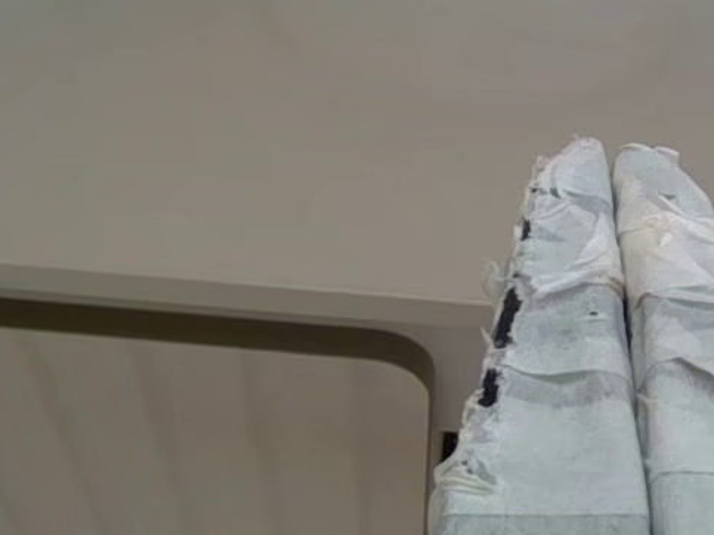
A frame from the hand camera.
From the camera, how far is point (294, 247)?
373 millimeters

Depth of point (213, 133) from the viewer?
423 millimeters

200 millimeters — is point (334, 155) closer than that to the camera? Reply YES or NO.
NO

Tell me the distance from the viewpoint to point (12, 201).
393 millimeters

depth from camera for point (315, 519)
470 millimeters

